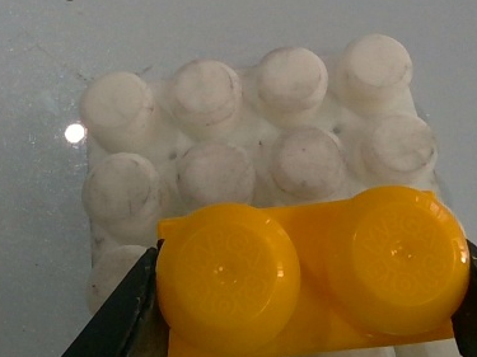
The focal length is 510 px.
What is the true length of the yellow block located at (366, 271), not its size in pixels (inches)? Tell me briefly.
=> Around 2.1 inches long.
Quick check: the yellow block located at (366, 271) wider than 2 inches? Reply YES or NO.
=> NO
Compute the depth of the yellow block located at (366, 271) in camera coordinates. Give it in inches. Tell me briefly.
=> About 3.3 inches.
